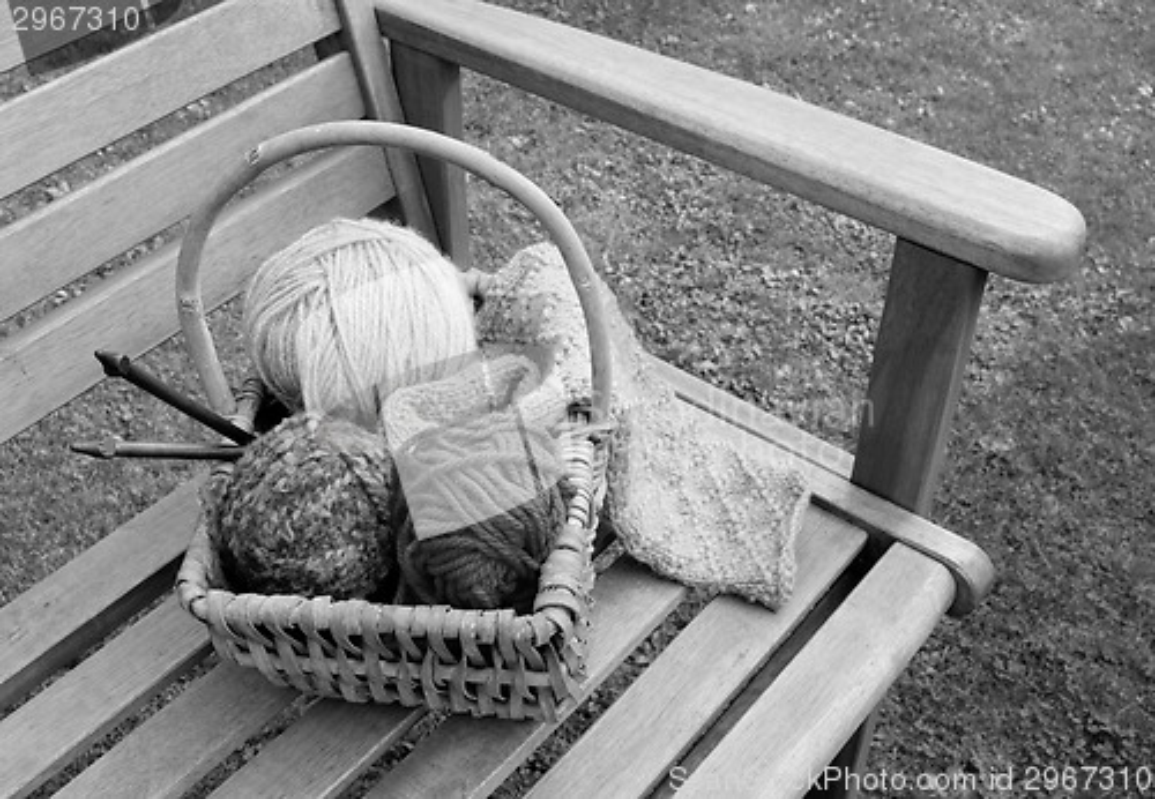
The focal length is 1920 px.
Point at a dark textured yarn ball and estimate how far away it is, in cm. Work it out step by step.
Pixel: (308, 513)
Edges: (229, 585), (384, 444)
Span in the image = sqrt((384 - 229)^2 + (585 - 444)^2) = 210 px
Physical span: about 12.4 cm
Depth = focal length * physical span / span in the image = 1920 * 12.4 / 210 = 113.4 cm
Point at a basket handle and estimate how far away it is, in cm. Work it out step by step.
Pixel: (379, 139)
Edges: (185, 236), (583, 245)
Span in the image = sqrt((583 - 185)^2 + (245 - 236)^2) = 398 px
Physical span: about 24.8 cm
Depth = focal length * physical span / span in the image = 1920 * 24.8 / 398 = 119.6 cm
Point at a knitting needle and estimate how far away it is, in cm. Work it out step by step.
Pixel: (158, 449)
Edges: (72, 446), (243, 451)
Span in the image = sqrt((243 - 72)^2 + (451 - 446)^2) = 171 px
Physical span: about 10.1 cm
Depth = focal length * physical span / span in the image = 1920 * 10.1 / 171 = 113.4 cm
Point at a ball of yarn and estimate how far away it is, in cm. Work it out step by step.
Pixel: (354, 317)
Edges: (246, 342), (465, 292)
Span in the image = sqrt((465 - 246)^2 + (342 - 292)^2) = 225 px
Physical span: about 14.4 cm
Depth = focal length * physical span / span in the image = 1920 * 14.4 / 225 = 122.9 cm
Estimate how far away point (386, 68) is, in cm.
151.3
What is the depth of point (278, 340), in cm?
124.1
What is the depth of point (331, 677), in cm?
115.8
